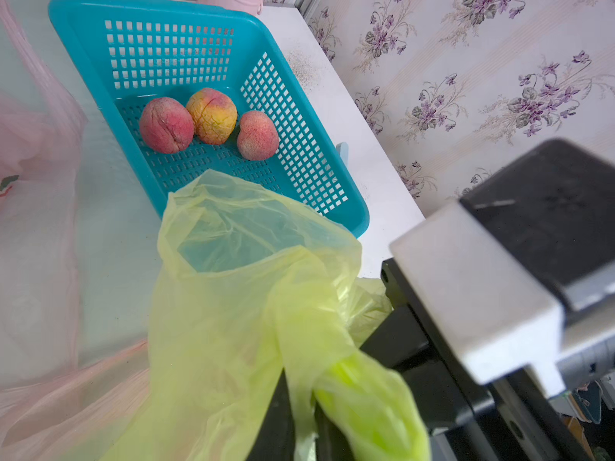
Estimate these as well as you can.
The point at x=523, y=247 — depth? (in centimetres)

approx. 6.2 centimetres

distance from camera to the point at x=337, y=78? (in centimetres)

approx. 65.3 centimetres

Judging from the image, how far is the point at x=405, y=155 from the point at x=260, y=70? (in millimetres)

approx. 470 millimetres

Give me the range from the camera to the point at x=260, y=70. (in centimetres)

approx. 41.3 centimetres

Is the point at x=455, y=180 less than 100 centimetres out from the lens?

yes

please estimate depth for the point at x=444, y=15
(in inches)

approx. 21.4 inches

